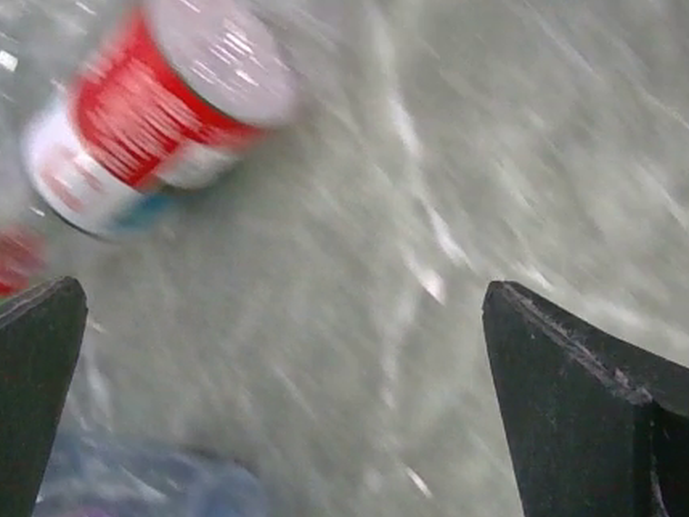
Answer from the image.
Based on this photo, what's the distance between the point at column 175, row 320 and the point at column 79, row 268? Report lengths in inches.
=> 2.8
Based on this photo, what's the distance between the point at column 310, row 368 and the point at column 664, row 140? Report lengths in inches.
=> 6.1
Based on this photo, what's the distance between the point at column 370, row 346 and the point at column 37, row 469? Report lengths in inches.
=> 6.1
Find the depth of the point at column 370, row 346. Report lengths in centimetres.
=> 26.6
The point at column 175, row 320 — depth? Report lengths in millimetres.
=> 324
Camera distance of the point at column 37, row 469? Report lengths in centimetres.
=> 12.5
